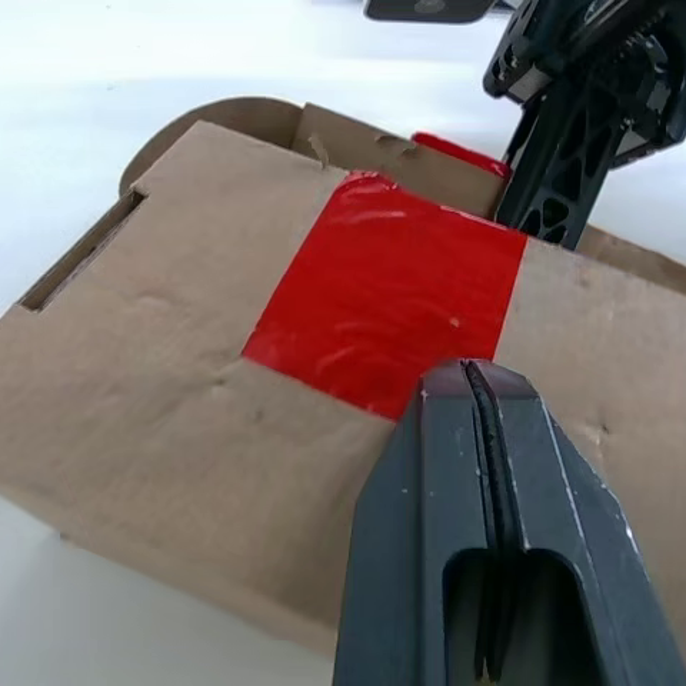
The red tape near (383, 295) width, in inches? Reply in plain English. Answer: The red tape near (383, 295) has a width of 1.8 in.
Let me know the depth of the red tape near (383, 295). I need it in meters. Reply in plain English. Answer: The z-distance from the camera to the red tape near (383, 295) is 0.115 m.
